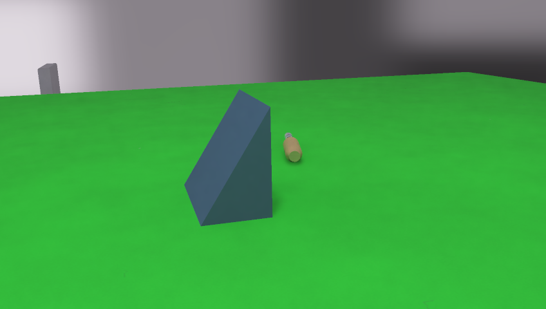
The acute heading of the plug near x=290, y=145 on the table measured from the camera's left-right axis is 88 degrees.
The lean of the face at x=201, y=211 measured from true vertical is 33 degrees.
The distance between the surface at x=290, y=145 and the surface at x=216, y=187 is 115 mm.
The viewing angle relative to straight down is 75 degrees.
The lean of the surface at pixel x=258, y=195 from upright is 0 degrees.
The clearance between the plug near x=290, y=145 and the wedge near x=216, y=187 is 44 mm.
